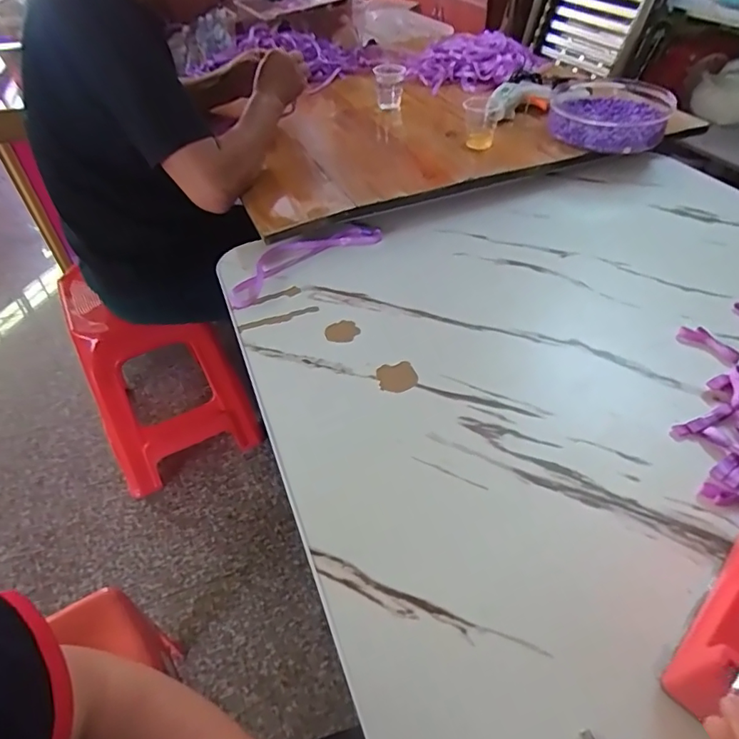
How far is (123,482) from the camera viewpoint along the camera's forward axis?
53.98 inches

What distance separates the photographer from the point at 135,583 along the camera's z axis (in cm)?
116.5

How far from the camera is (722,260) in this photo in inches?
28.96

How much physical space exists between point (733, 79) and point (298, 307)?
2.03 metres

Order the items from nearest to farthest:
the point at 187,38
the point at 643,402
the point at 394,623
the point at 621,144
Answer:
the point at 394,623, the point at 643,402, the point at 621,144, the point at 187,38

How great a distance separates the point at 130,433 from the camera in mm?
1233

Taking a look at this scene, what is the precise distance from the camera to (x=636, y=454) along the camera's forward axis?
1.554 ft

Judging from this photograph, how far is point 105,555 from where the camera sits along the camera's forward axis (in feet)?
3.99

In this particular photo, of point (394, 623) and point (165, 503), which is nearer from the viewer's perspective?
point (394, 623)

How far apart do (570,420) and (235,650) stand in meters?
0.90

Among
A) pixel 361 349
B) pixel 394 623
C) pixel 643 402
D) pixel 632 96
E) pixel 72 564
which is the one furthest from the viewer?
pixel 72 564

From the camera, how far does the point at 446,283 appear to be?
2.404 ft

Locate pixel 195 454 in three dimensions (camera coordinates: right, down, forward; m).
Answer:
(-0.485, 0.237, 1.421)

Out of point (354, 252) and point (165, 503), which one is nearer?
point (354, 252)

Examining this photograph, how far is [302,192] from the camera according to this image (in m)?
0.90

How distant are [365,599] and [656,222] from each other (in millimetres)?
715

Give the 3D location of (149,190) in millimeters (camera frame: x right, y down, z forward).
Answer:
(-367, -298, 852)

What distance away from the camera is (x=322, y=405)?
547 millimetres

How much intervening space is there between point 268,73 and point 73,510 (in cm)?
114.3

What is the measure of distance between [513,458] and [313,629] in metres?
0.80

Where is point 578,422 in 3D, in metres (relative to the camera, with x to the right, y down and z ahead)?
(0.204, 0.052, 0.498)

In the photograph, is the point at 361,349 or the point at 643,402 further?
the point at 361,349

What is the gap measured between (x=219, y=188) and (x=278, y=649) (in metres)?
0.90
